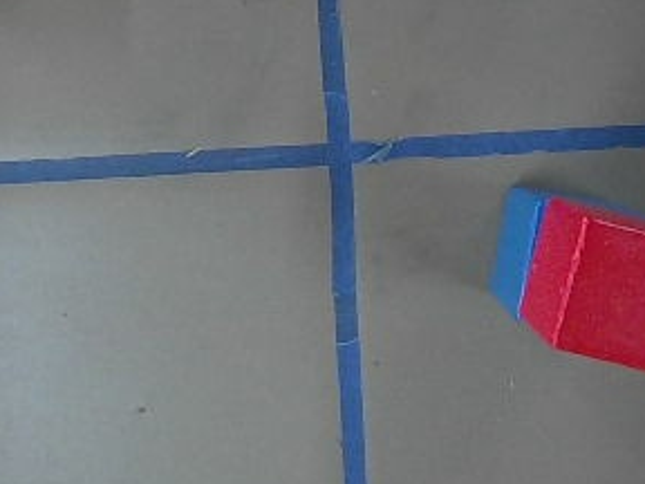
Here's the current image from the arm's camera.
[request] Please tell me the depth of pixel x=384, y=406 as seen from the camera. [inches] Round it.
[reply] 19 inches
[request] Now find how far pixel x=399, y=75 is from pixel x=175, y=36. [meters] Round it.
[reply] 0.10 meters
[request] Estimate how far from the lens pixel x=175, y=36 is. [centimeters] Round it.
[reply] 44 centimeters
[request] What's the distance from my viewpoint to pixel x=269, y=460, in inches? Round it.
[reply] 19 inches
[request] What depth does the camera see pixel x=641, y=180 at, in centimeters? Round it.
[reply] 46 centimeters
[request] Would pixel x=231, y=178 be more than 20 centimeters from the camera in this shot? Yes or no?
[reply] yes
